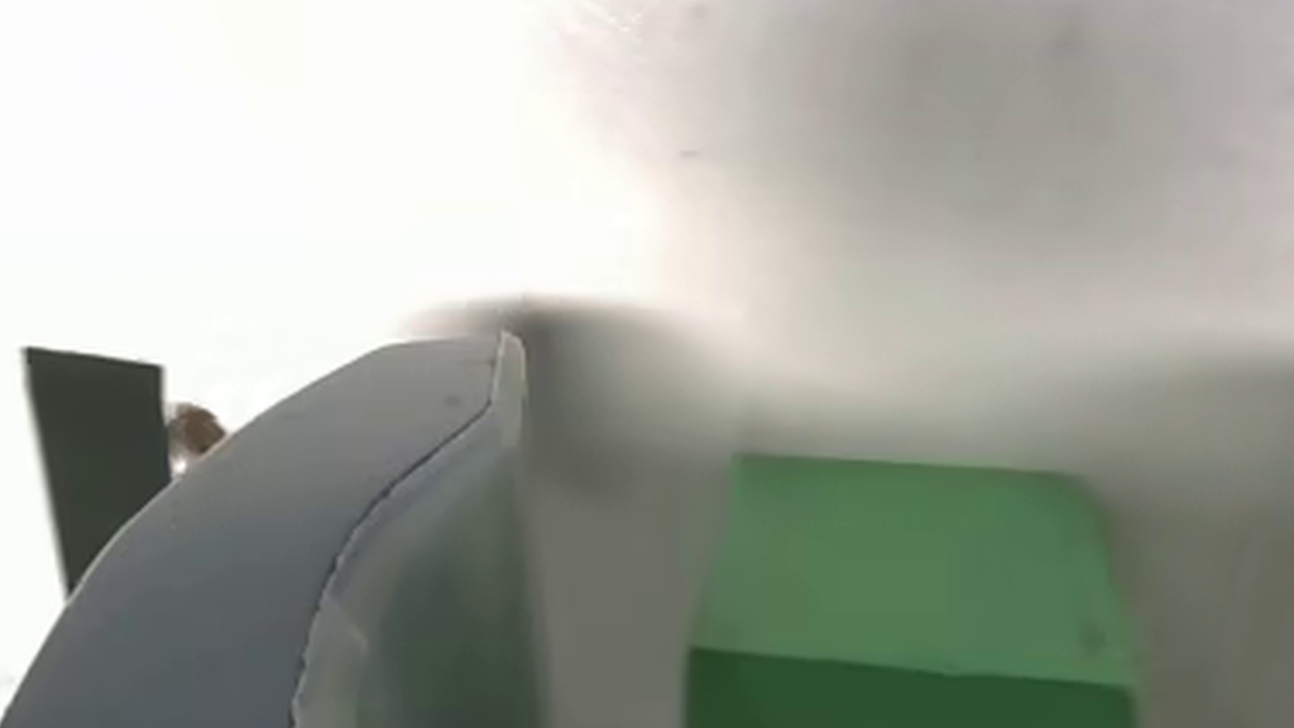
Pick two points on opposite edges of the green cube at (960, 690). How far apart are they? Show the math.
Physical span ≈ 3.8 cm
Edge pixels: (687, 675), (1133, 701)
Span in pixels = √((1133 − 687)² + (701 − 675)²) = 447 px
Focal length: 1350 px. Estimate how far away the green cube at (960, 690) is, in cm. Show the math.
Depth = focal length × physical span / span in pixels = 1350 × 3.8 / 447 = 11.5 cm
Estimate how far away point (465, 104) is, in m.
0.146
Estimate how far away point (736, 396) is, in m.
0.154
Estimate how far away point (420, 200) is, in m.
0.152
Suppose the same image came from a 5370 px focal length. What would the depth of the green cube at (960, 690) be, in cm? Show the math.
Depth = focal length × physical span / span in pixels = 5370 × 3.8 / 447 = 45.7 cm
